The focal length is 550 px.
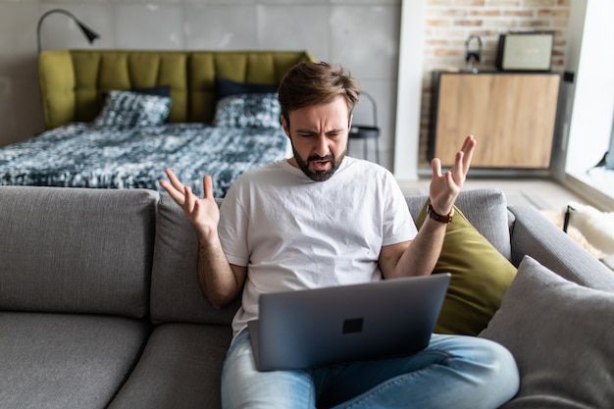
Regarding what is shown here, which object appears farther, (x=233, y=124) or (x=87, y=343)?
(x=233, y=124)

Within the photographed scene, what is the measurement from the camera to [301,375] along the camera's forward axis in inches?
47.7

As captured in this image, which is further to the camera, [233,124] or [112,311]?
[233,124]

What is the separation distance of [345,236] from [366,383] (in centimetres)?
38

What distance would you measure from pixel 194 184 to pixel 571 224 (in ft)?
5.58

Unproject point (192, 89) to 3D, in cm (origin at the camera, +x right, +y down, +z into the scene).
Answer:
(-93, -94, 449)

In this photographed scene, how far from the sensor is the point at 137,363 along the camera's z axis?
4.92ft

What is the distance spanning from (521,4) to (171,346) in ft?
13.4

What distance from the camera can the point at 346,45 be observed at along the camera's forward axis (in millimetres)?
4508

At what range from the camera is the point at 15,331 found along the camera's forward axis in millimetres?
1594

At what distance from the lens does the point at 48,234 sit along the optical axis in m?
1.67

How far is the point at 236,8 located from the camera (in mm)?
4449

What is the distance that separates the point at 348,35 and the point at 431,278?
3710 millimetres

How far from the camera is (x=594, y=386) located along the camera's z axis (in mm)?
1021

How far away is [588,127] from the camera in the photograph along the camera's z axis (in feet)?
13.9

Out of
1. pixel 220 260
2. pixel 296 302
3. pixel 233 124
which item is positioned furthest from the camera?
pixel 233 124

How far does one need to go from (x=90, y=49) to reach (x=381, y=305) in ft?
14.0

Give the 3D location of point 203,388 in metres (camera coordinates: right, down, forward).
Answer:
(-0.26, 0.46, 1.36)

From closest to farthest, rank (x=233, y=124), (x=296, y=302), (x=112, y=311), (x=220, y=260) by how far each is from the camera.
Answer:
(x=296, y=302), (x=220, y=260), (x=112, y=311), (x=233, y=124)

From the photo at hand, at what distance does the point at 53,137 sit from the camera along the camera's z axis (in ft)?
12.1

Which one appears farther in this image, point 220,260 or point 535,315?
point 220,260

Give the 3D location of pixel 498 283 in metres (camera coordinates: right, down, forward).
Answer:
(0.49, 0.20, 1.42)

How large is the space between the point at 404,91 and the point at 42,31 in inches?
120
